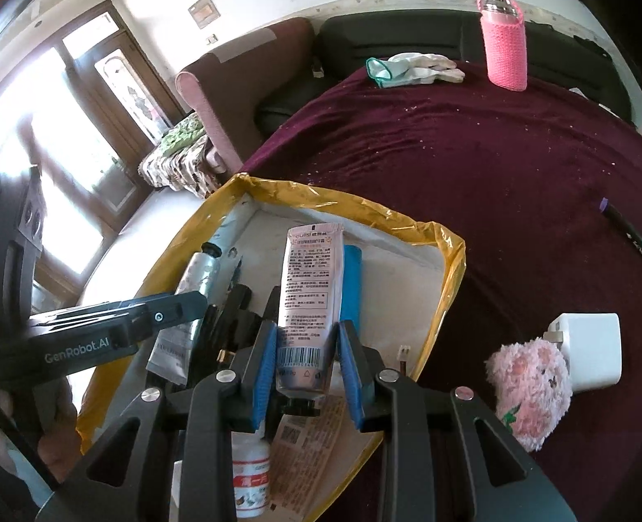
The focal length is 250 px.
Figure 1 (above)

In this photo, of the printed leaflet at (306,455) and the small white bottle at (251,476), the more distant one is the printed leaflet.
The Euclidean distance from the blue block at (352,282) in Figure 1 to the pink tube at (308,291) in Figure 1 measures 0.03 m.
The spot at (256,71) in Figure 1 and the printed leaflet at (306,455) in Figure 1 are 1.43 m apart.
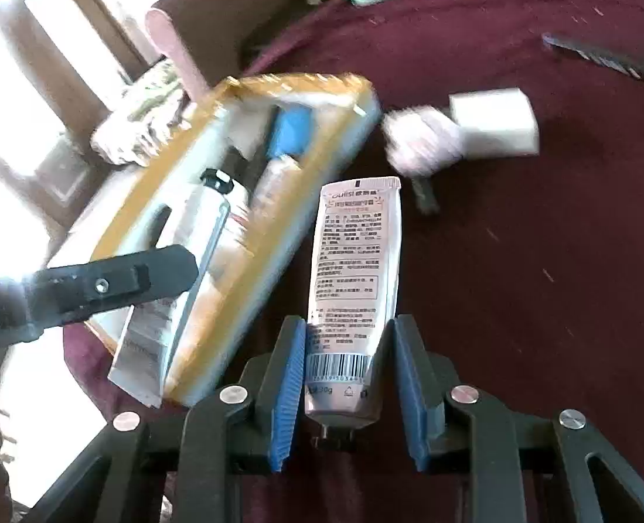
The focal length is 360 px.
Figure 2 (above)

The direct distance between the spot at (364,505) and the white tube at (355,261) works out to 0.12 m.
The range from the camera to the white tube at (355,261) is 0.13 m.
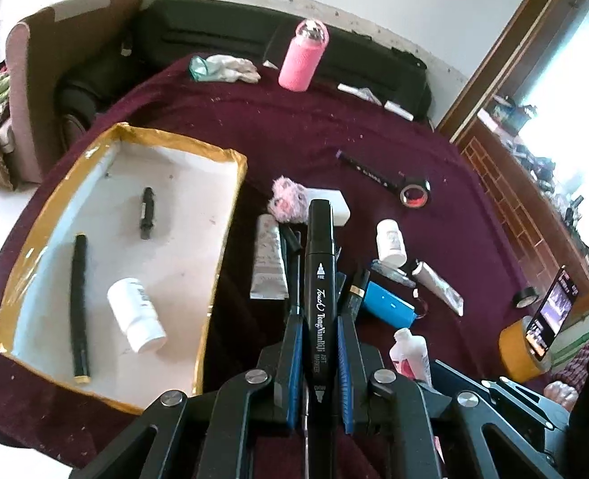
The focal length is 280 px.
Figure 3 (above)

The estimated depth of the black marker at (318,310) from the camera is 0.12 m.
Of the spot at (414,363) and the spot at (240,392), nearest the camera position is the spot at (240,392).
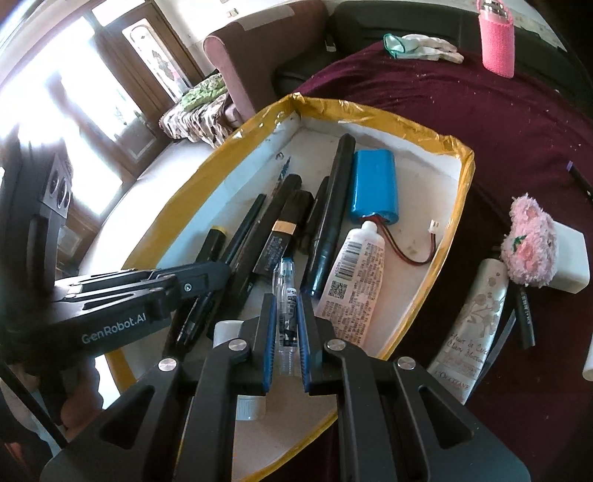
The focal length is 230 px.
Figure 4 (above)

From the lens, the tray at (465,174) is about 0.11 m away.
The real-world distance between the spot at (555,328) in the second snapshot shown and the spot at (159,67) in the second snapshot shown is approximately 2.56 m.
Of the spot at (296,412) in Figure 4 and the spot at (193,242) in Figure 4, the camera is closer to the spot at (296,412) in Figure 4.
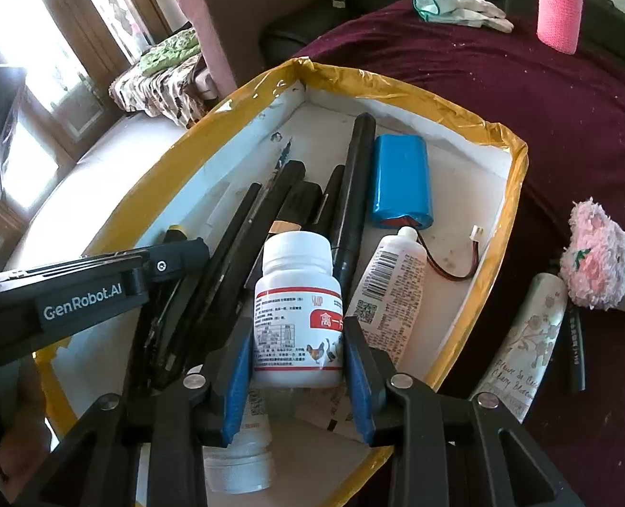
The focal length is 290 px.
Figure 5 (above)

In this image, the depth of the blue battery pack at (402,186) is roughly 0.16 m.
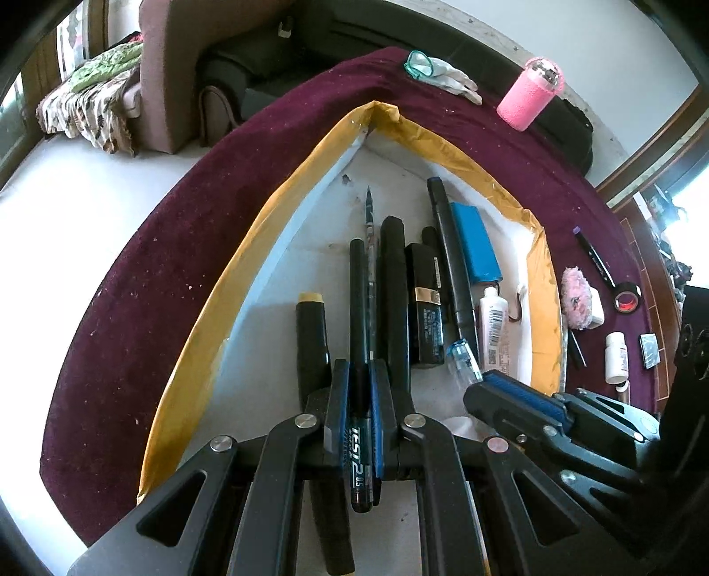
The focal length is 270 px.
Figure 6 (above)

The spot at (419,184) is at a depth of 0.20 m.
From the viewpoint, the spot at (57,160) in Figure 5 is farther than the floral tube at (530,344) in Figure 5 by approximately 1.73 m.
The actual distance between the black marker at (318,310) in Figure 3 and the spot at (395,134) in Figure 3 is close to 0.65 m.
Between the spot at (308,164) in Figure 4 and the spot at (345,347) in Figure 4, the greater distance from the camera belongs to the spot at (308,164) in Figure 4.
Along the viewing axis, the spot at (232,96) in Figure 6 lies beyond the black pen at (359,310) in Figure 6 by 0.66 m.
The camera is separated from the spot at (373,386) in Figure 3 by 0.07 m.
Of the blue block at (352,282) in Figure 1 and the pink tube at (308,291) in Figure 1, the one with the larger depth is the blue block.
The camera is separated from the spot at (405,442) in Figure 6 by 0.07 m.
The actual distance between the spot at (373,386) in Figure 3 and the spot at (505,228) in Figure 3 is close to 1.28 m.
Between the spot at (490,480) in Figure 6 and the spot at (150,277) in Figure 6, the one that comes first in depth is the spot at (490,480) in Figure 6.
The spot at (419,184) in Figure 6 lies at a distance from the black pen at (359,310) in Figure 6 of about 0.13 m.
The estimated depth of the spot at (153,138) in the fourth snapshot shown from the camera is 2.36 m.
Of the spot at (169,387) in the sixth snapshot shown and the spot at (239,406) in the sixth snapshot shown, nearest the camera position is the spot at (169,387) in the sixth snapshot shown.
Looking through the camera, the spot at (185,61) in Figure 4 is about 2.06 m away.
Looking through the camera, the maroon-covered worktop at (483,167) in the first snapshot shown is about 0.19 m away.
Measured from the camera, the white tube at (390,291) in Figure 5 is 0.13 m away.
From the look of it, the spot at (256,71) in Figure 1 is 1.00 m from the camera.
